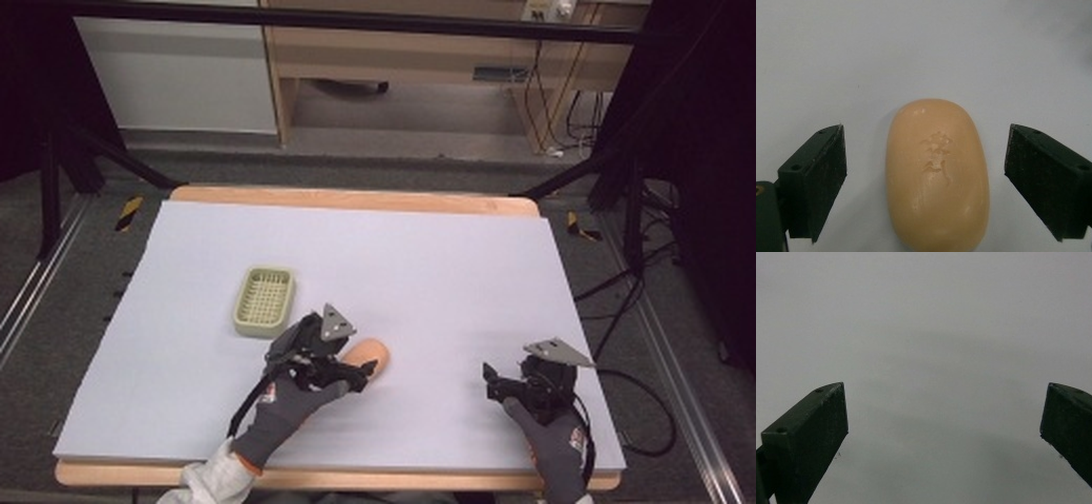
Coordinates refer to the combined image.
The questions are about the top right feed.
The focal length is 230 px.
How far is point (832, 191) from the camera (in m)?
0.084
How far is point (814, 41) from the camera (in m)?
0.206
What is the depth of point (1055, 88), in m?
0.180
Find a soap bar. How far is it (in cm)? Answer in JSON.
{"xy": [936, 173], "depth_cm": 12.1}
